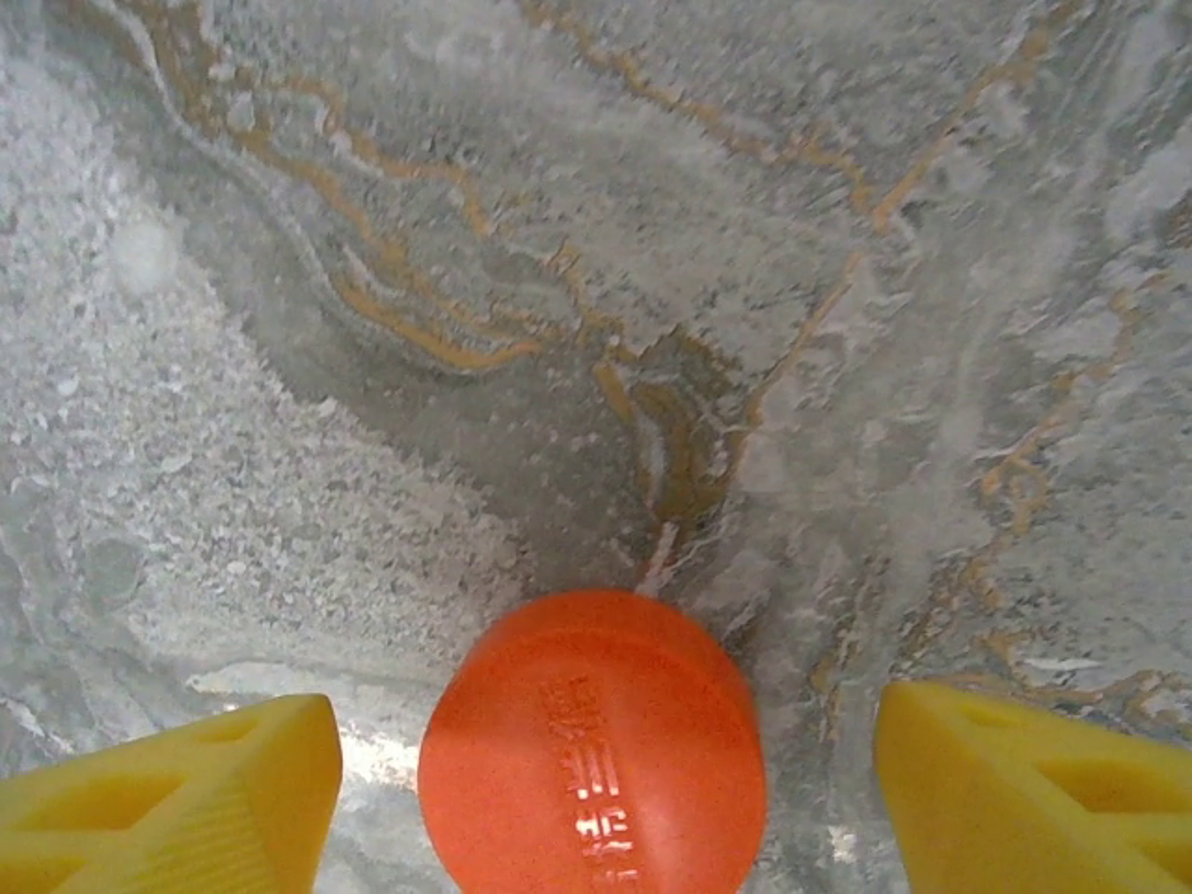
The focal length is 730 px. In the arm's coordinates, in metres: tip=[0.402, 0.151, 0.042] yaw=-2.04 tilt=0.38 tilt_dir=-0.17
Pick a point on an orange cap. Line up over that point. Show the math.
Orange cap: at (593, 744)
Going straight down, the gripper lands at: (612, 699)
Offset right in the image ≈ -0.003 m
Offset up in the image ≈ -0.007 m
Image right, in the arm's axes = (cos(yaw), sin(yaw)) = (cos(-2.04), sin(-2.04)) = (-0.452, -0.892)
Image up, in the arm's axes = (-sin(yaw), cos(yaw)) = (0.892, -0.452)
Move = offset right × image right + offset up × image up = -0.003 × (-0.452, -0.892) + (-0.007) × (0.892, -0.452) = (-0.005, 0.006) m
New position = tip + move = (0.402, 0.151) + (-0.005, 0.006) = (0.397, 0.157) m
Length of the move = √((-0.005)² + 0.006²) = 0.008 m
Already lined up (within 0.02 m)? 0.008 < 0.02, so yes
